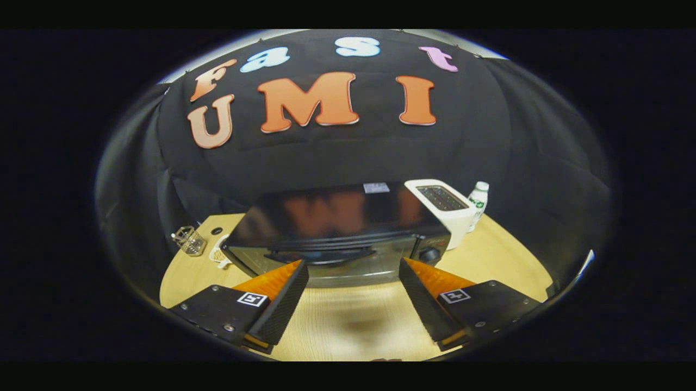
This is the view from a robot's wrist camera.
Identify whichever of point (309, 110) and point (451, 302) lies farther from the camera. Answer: point (309, 110)
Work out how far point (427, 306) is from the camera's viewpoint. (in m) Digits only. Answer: 0.078
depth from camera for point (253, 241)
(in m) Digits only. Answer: 0.240
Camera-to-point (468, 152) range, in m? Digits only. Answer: 0.660
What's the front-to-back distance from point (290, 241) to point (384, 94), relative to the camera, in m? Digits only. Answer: 0.286
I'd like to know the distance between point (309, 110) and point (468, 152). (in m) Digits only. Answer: 0.705
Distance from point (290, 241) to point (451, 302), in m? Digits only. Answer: 0.225
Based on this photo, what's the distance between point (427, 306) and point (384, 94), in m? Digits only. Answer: 0.688
